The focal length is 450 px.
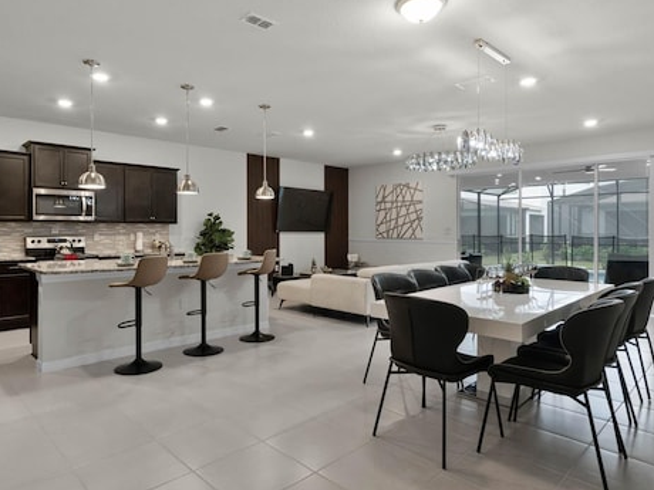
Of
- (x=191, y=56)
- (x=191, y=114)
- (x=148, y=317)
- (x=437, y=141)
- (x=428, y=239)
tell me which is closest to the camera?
(x=191, y=56)

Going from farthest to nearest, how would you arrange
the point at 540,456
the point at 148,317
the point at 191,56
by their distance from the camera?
the point at 148,317, the point at 191,56, the point at 540,456

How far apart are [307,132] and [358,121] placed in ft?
3.34

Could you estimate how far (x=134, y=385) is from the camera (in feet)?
12.4

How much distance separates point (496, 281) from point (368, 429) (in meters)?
1.74

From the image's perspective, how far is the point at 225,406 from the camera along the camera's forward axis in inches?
132

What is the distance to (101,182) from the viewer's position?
14.2ft

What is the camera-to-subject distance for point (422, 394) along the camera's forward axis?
3449 millimetres

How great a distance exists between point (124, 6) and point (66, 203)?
3.96 metres

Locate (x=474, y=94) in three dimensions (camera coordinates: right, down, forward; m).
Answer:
(1.63, -1.68, 5.05)

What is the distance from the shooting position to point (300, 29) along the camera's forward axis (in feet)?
11.0

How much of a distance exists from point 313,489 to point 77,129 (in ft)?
20.4

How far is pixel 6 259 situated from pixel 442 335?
560 cm

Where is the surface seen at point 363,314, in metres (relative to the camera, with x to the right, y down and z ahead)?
(0.48, 0.92, 6.12)

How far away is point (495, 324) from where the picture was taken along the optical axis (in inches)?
105

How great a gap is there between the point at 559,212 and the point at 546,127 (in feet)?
6.38

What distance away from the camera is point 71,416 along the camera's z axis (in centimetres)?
314

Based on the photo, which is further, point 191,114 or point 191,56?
point 191,114

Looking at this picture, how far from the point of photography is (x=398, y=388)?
12.5 feet

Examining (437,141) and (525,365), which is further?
(437,141)

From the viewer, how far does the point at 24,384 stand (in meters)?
3.74

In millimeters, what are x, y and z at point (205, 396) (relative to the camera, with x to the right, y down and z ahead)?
(-954, 1183, 3544)

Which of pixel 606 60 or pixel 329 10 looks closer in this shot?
pixel 329 10
